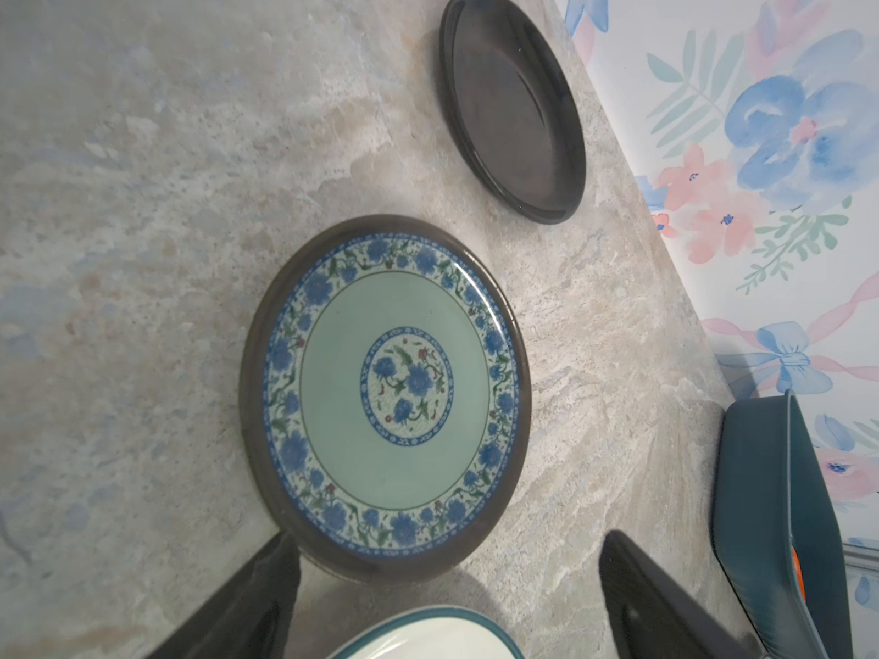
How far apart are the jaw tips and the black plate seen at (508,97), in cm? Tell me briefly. From the fingertips, the distance to the black plate seen at (508,97) comes to 27.6 cm.
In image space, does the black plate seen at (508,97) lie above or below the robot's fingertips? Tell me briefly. The black plate seen at (508,97) appears above the robot's fingertips in the image.
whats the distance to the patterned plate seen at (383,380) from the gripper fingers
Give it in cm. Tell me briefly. Measured at the fingertips, my distance to the patterned plate seen at (383,380) is 9.1 cm.
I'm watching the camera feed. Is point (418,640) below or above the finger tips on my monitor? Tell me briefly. Point (418,640) appears below the finger tips in the frame.
